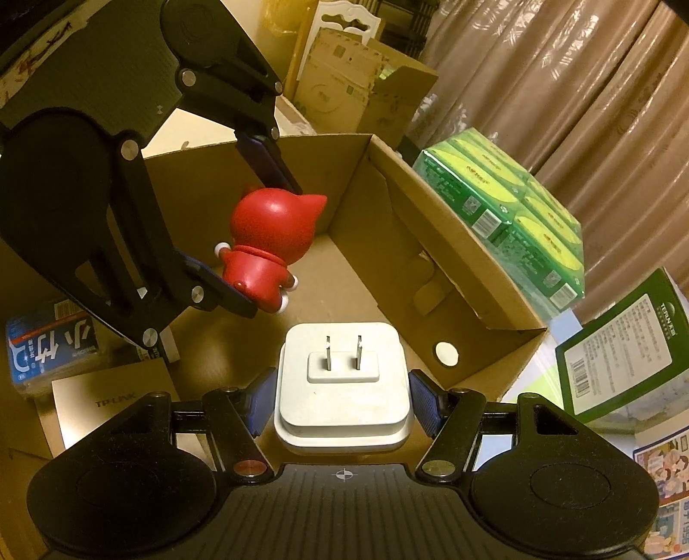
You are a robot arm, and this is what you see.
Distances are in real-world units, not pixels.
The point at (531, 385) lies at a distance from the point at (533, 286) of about 5 inches.
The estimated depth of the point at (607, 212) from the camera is 36 inches.
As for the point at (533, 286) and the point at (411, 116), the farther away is the point at (411, 116).
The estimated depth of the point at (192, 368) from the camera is 8 inches.
